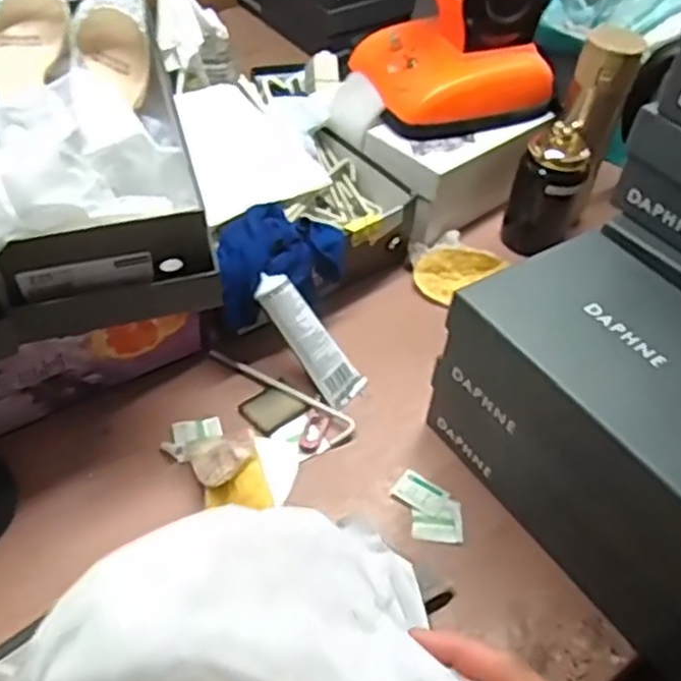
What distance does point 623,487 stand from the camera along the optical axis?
51.7cm

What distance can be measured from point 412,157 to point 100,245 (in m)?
0.422

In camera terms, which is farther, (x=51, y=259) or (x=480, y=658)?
(x=51, y=259)

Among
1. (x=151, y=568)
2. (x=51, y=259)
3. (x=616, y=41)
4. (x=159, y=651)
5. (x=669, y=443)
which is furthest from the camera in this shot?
(x=616, y=41)

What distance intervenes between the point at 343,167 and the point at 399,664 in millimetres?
680

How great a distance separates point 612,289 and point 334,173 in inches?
16.13

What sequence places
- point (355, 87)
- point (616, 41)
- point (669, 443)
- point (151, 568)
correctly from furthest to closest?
point (355, 87), point (616, 41), point (669, 443), point (151, 568)

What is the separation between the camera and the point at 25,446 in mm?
691

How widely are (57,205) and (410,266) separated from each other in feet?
1.535

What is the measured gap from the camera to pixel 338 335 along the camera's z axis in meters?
0.833

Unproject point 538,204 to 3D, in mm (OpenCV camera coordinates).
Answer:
(231, -159, 896)

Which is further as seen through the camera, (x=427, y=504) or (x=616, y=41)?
(x=616, y=41)

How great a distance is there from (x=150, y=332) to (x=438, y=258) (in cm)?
34.5

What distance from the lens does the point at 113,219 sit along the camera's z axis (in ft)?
1.792

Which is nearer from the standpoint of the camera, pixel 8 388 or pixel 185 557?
pixel 185 557

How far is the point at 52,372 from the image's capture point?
2.190 ft

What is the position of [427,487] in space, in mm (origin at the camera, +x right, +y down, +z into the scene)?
(79, 133, 697)

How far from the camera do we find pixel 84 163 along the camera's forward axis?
0.525m

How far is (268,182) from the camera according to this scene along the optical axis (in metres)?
0.876

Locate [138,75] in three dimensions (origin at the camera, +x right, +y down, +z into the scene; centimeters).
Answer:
(-18.6, -24.4, 69.4)

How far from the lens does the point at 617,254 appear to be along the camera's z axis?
640 mm

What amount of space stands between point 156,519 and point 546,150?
57.1cm

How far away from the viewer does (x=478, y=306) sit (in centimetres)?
57.9
